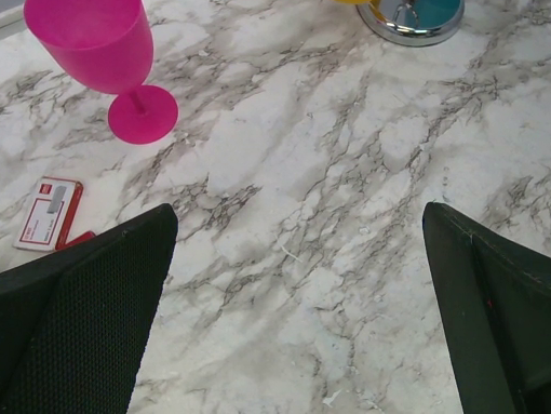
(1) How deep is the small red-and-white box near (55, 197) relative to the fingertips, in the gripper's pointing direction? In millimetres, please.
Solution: approx. 153 millimetres
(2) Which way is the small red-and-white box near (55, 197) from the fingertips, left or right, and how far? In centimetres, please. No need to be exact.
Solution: left: 25 centimetres
